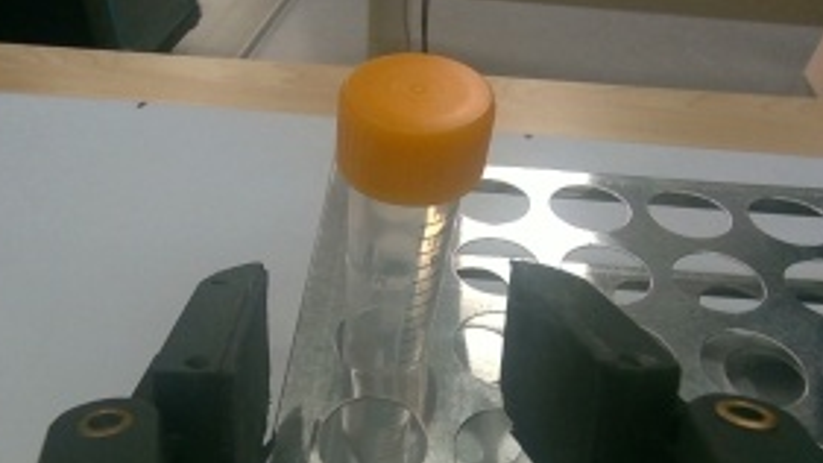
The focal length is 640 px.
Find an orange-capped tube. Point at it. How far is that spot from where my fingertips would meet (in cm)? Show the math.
Where the fingertips would meet: pixel (392, 359), depth ≈ 11.2 cm
Orange-capped tube: pixel (414, 95), depth ≈ 8.1 cm
Ahead = object depth − fingertip depth = 8.1 − 11.2 = -3.1 cm
Right of the fingertips ≈ 0.0 cm
Down from the fingertips ≈ -3.5 cm
Distance = √(ahead² + right² + down²) = √((-3.1)² + 0.0² + (-3.5)²) = 4.7 cm
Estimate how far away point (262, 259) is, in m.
0.253
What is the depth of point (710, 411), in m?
0.071
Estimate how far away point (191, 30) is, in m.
2.032
